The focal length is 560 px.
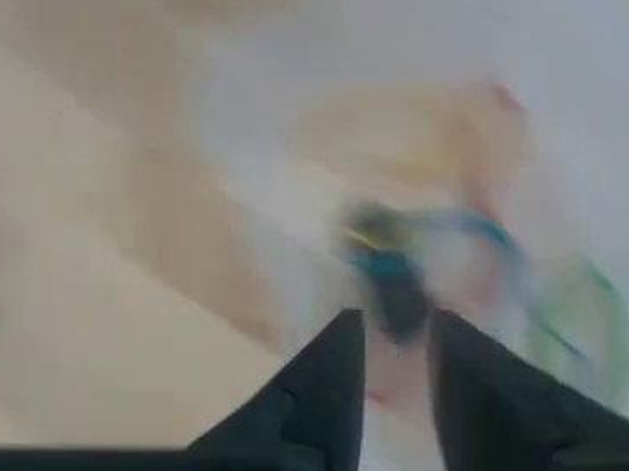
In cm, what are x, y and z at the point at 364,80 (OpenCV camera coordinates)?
(2.3, -7.2, 26.2)

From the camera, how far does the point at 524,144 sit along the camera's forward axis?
0.818ft

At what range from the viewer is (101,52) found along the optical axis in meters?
0.279

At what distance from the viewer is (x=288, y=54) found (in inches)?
10.56

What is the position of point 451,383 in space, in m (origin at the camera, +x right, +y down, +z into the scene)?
(0.021, 0.022, 0.084)

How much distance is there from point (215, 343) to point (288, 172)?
84 millimetres

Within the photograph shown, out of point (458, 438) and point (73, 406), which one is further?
point (73, 406)

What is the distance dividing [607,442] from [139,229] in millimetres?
237

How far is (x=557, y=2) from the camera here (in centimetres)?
25.7

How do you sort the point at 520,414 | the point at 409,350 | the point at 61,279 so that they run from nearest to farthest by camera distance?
1. the point at 520,414
2. the point at 409,350
3. the point at 61,279

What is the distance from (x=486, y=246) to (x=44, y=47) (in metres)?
0.232

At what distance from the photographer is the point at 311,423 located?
62 millimetres

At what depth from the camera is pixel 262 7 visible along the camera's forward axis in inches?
10.74

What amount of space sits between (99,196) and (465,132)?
0.563ft

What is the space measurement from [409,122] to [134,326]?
15.6 centimetres

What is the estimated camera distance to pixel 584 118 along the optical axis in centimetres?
24.8

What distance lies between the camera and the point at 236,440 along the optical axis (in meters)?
0.060

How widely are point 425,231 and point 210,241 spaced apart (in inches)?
3.83

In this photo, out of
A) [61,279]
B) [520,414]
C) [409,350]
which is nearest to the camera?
[520,414]

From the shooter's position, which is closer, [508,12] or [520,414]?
[520,414]

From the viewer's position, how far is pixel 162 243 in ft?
0.863

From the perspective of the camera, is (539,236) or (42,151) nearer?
(539,236)

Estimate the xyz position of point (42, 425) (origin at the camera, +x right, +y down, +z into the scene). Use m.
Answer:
(-0.124, 0.086, 0.258)
